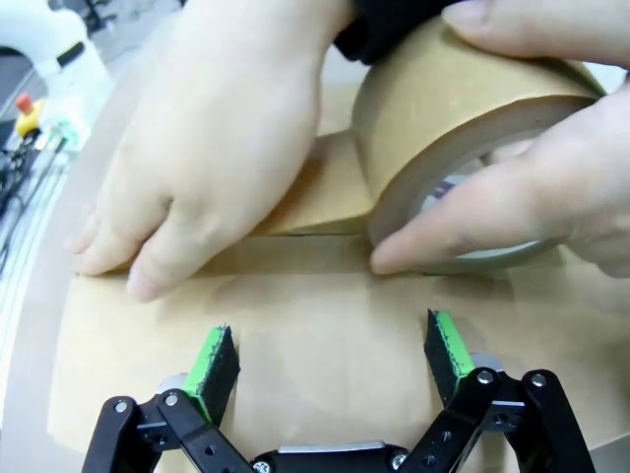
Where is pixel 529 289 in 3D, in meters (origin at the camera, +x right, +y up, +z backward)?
(0.174, -0.037, -0.256)

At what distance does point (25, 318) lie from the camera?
0.274 meters

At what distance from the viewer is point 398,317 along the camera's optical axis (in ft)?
0.841

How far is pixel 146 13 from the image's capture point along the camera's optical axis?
229.6 centimetres

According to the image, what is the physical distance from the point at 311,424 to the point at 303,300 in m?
0.092

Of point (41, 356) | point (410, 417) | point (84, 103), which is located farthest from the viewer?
point (84, 103)

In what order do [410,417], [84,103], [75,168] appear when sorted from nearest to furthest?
[410,417]
[75,168]
[84,103]

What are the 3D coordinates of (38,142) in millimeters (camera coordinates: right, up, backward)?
(-553, 202, -544)

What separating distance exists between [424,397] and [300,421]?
0.286ft

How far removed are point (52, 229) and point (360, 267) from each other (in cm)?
33.0

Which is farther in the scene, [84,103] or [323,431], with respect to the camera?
[84,103]

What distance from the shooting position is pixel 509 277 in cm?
26.2

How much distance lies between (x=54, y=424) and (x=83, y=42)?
545mm

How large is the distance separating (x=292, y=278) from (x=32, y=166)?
2.019 ft

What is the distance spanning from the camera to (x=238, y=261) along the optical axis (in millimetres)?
288

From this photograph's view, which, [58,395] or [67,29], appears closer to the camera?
[58,395]

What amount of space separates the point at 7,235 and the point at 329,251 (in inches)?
23.97

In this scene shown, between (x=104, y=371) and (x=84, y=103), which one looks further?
(x=84, y=103)

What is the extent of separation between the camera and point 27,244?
47.1cm

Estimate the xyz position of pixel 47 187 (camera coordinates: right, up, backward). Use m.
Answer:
(-0.491, 0.102, -0.523)

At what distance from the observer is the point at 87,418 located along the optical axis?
22.8 cm

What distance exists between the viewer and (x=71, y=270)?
296 mm

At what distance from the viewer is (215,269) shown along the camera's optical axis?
287 millimetres
